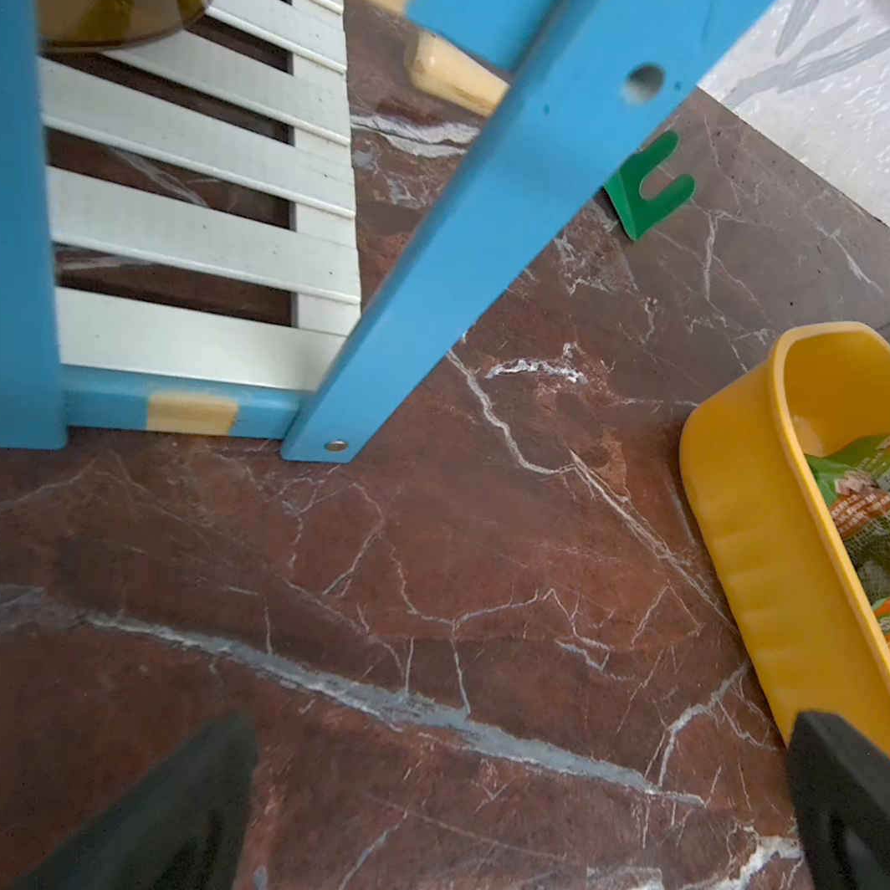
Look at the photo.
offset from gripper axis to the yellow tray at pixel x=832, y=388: Right: 0.180 m / down: 0.041 m.
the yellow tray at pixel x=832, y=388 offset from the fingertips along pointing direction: 0.235 m.
